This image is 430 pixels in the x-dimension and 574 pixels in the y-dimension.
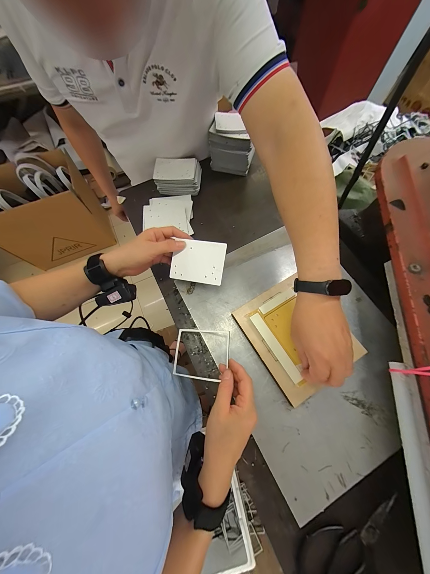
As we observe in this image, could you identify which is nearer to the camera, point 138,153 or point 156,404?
point 156,404

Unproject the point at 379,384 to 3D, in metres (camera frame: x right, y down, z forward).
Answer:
(0.278, 0.165, 0.338)

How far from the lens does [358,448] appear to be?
308 millimetres

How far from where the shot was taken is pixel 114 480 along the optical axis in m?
0.181

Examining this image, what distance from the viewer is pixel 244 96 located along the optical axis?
31.1 centimetres

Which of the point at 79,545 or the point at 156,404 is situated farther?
the point at 156,404

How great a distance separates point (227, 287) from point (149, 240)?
0.171 m

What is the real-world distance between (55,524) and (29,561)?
0.097 ft

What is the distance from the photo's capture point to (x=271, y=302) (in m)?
0.365

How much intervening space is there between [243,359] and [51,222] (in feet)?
4.822

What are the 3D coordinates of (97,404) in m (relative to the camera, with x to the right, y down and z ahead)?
(-0.121, 0.121, 0.206)

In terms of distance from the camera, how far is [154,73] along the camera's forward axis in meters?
0.373

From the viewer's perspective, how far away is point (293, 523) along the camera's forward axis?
30.1cm

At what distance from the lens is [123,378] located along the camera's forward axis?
0.802 feet

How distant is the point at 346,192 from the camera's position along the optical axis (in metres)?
0.607

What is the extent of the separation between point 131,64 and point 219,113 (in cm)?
20.3

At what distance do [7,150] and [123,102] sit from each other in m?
1.662

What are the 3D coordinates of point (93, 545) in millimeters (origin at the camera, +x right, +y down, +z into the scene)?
(-91, 195, 151)

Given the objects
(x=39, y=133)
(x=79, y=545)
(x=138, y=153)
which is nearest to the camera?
(x=79, y=545)

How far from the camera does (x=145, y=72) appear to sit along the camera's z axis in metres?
0.375

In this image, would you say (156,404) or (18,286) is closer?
(156,404)

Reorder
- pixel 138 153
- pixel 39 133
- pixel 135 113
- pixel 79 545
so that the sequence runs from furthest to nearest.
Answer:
pixel 39 133, pixel 138 153, pixel 135 113, pixel 79 545

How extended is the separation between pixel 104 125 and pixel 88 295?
43.0 centimetres
